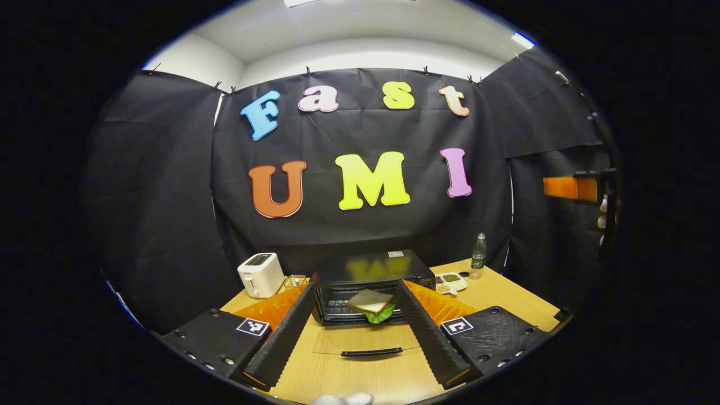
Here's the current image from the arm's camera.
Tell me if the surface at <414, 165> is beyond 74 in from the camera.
No.
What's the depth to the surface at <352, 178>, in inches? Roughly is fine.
It's about 31 in away.
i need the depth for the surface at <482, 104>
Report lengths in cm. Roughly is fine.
I'd estimate 76 cm.
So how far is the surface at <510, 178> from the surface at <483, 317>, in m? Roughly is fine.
I'd say 1.14 m.
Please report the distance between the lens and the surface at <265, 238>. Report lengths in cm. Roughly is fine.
It's 77 cm away.
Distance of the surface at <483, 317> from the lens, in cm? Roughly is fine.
6 cm from the camera.
